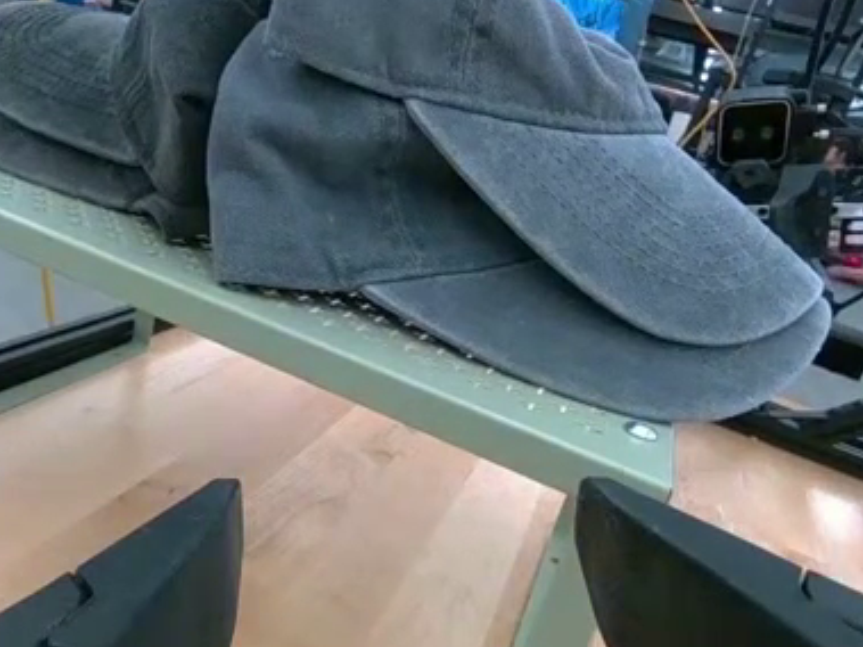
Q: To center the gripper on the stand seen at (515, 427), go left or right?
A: right
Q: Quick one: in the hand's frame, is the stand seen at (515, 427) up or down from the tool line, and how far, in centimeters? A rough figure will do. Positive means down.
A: 2
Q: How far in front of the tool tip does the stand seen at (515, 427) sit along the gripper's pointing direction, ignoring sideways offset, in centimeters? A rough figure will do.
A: 8
